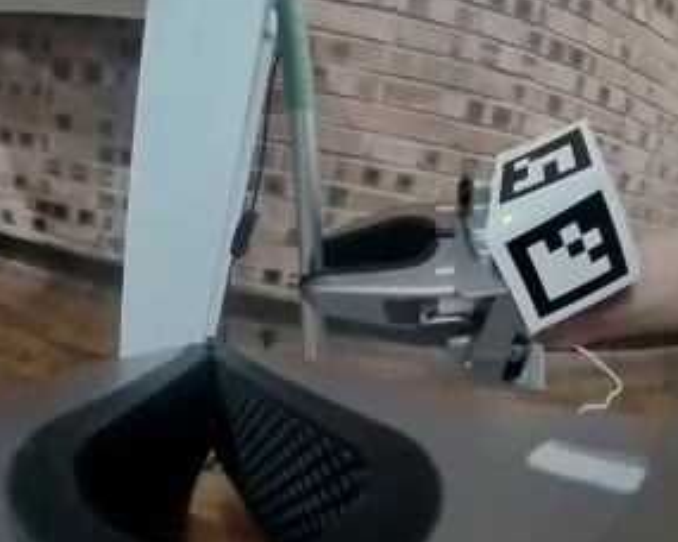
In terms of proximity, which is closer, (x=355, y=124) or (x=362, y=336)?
(x=355, y=124)

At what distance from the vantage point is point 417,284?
22.7 centimetres

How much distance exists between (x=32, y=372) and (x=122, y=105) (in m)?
0.60

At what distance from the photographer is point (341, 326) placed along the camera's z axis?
0.99 meters

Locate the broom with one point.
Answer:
(291, 98)

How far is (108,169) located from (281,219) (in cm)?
42.0

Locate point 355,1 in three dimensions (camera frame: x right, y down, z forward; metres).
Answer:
(0.069, -0.510, 0.592)

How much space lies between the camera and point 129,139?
0.64 m

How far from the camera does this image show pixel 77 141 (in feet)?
2.00

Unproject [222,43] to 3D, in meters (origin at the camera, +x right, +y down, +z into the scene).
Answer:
(-0.041, -0.087, 0.115)

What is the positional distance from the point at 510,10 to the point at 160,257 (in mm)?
869

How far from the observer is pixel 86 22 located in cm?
47.9

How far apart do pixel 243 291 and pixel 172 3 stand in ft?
2.67

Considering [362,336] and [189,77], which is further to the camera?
[362,336]

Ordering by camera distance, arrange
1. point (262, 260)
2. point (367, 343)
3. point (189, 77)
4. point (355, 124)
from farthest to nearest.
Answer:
point (367, 343), point (262, 260), point (355, 124), point (189, 77)

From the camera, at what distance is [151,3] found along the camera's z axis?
100 millimetres

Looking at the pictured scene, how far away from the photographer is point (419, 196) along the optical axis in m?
0.84

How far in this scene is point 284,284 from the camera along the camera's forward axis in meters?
0.90
